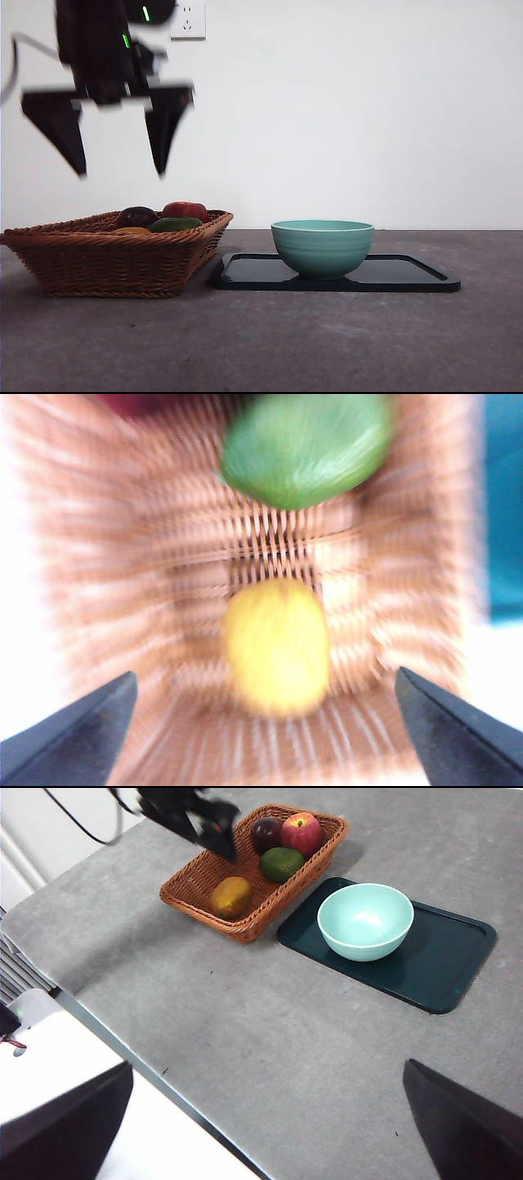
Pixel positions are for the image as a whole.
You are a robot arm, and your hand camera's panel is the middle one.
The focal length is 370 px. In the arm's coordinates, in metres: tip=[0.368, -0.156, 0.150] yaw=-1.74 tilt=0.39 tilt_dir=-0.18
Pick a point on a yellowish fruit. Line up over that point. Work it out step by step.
Yellowish fruit: pixel (277, 648)
Where the gripper would land: (269, 653)
Error right in the picture ≈ 0.004 m
Error up in the picture ≈ 0.002 m
Picture right, in the arm's axes = (cos(yaw), sin(yaw)) = (cos(-1.74), sin(-1.74)) = (-0.168, -0.986)
Picture up, in the arm's axes = (-sin(yaw), cos(yaw)) = (0.986, -0.168)
Move = error right · picture right + error up · picture up = 0.004 · (-0.168, -0.986) + 0.002 · (0.986, -0.168) = (0.001, -0.004) m
New position = tip + move = (0.368, -0.156) + (0.001, -0.004) = (0.369, -0.160) m
Distance to move = √(0.001² + (-0.004)²) = 0.004 m
Already lined up (within 0.02 m)? 0.004 < 0.02, so yes
